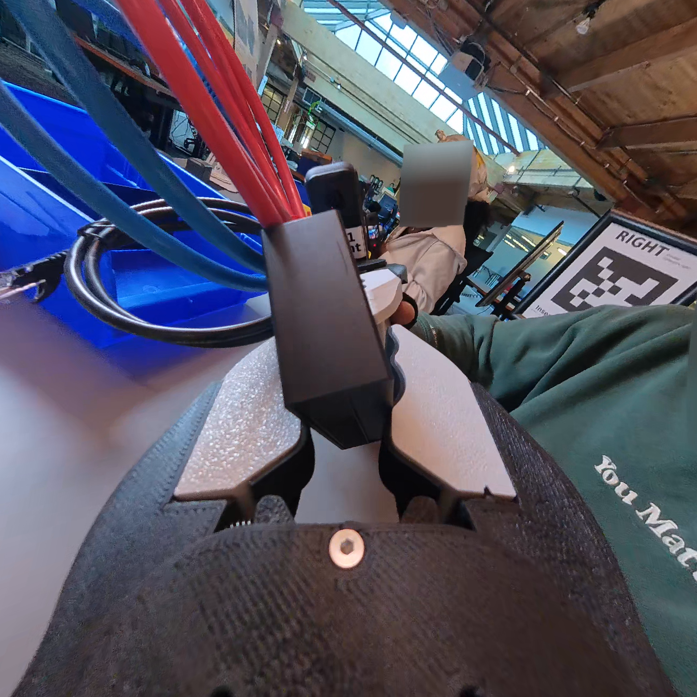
I'd like the distance from the camera to the spot at (x=365, y=568). [centimeters]
Answer:
4.8 centimeters
What's the spatial distance between the spot at (x=485, y=193) and the spot at (x=353, y=432) in centimeters?
Answer:
141.5 centimeters
Give the depth of the spot at (x=353, y=432) relative to the camera. [centimeters]
Answer:
9.8 centimeters
